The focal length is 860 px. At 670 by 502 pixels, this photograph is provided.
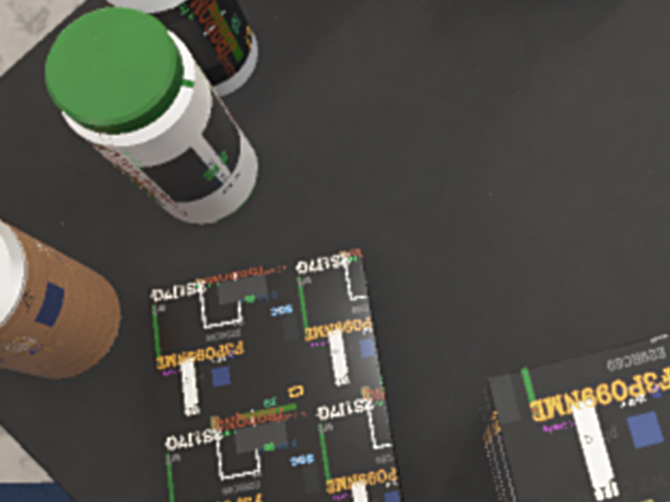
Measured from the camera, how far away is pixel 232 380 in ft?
1.624

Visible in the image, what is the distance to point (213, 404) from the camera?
49.3 centimetres

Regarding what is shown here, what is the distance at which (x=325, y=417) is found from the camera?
48.2 centimetres

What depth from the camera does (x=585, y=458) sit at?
0.284m

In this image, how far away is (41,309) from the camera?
436 mm

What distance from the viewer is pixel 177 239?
536mm

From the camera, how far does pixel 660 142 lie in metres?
0.506

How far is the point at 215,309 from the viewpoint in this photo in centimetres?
50.7
